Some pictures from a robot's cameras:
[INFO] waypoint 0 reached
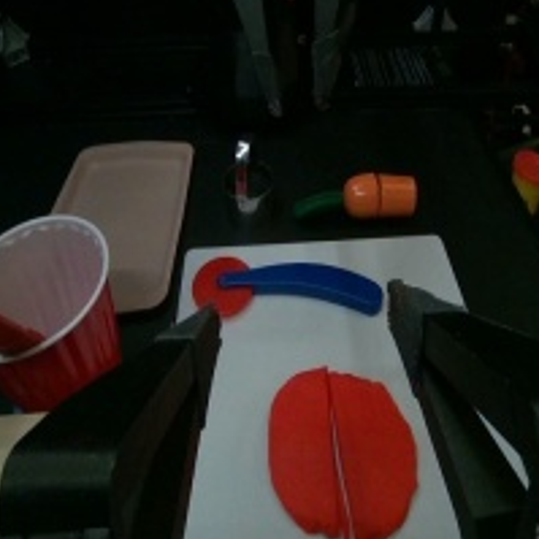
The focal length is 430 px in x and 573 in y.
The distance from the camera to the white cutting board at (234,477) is 32.1 cm.
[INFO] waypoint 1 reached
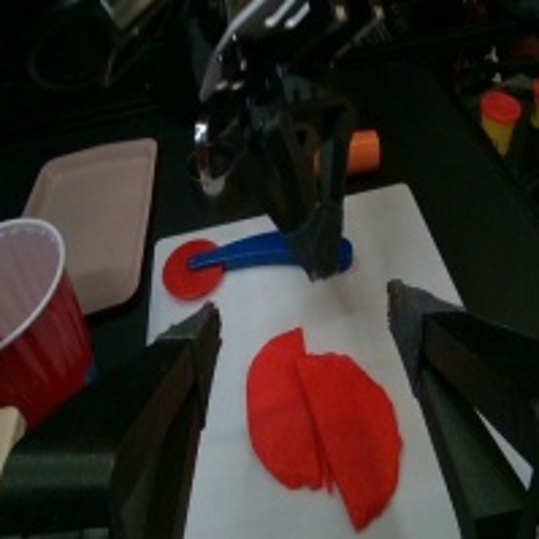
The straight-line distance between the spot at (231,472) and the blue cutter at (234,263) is 15.1 cm.
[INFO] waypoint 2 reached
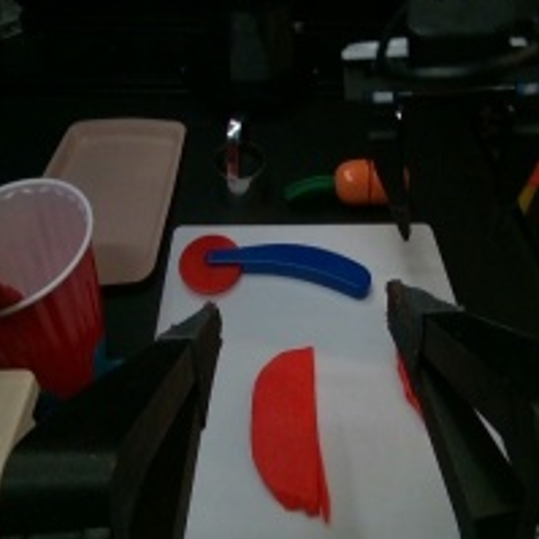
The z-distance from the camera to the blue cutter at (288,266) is 40.3 cm.
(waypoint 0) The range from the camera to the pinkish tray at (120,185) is 52.3 cm.
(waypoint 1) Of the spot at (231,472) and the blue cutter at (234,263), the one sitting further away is the blue cutter at (234,263).
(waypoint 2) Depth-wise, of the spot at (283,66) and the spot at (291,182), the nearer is the spot at (291,182).
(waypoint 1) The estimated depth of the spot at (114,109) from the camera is 61.5 cm.
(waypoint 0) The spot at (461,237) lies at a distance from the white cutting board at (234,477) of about 31.2 cm.
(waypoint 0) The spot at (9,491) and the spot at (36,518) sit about 0.6 cm from each other.
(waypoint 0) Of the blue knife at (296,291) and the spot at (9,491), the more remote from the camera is the blue knife at (296,291).
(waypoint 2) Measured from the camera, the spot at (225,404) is 33.9 cm away.
